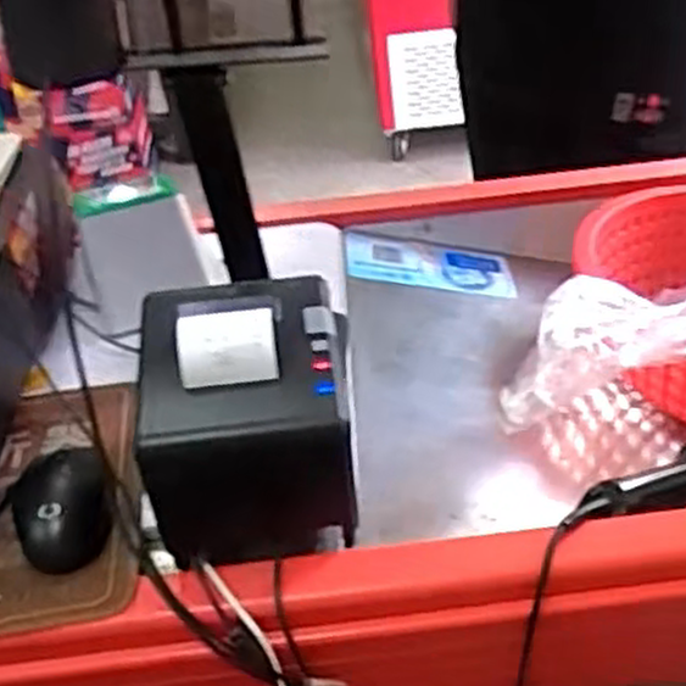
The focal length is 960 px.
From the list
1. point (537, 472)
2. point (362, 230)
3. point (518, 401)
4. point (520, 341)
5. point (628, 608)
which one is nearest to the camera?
point (628, 608)

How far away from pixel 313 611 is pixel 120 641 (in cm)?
12.4

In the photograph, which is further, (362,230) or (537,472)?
(362,230)

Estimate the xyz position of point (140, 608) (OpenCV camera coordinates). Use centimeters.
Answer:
(-12.8, 17.0, 61.2)

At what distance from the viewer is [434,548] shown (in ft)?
2.030

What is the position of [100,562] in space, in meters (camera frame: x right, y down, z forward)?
(-0.158, 0.145, 0.637)

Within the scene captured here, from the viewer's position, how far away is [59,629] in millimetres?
612

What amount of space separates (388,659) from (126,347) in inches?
14.38

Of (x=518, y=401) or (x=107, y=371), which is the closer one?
(x=518, y=401)

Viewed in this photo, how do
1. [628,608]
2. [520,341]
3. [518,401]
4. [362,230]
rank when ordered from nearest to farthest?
[628,608] → [518,401] → [520,341] → [362,230]

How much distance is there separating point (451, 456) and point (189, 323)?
9.73 inches

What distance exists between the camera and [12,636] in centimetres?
61.4

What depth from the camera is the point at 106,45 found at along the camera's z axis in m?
0.682

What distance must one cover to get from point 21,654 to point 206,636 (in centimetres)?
11.6

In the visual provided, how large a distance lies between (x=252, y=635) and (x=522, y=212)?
1.947ft

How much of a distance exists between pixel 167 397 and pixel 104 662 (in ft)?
0.582

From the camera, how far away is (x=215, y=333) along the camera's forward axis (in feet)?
1.974

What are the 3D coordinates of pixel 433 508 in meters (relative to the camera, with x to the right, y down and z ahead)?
(0.067, 0.123, 0.699)

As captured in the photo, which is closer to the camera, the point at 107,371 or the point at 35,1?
the point at 35,1

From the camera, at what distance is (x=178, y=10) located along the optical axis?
2.218 feet

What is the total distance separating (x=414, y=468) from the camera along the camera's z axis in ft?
2.373

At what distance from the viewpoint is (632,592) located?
1.965 ft

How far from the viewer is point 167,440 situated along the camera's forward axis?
0.572m
